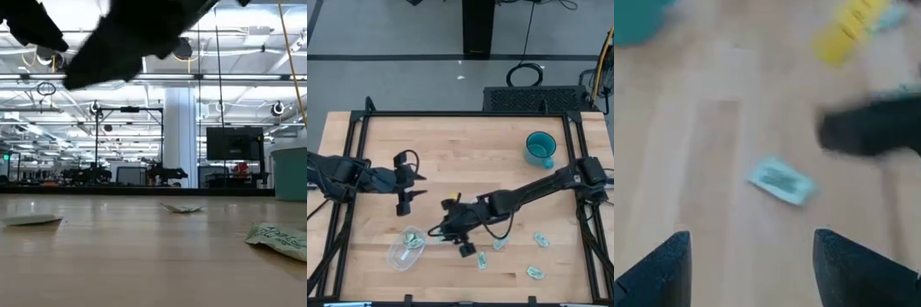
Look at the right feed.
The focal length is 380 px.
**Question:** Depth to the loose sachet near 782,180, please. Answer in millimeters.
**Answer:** Roughly 361 millimeters.

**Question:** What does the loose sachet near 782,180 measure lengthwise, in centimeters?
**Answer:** Approximately 5.9 centimeters.

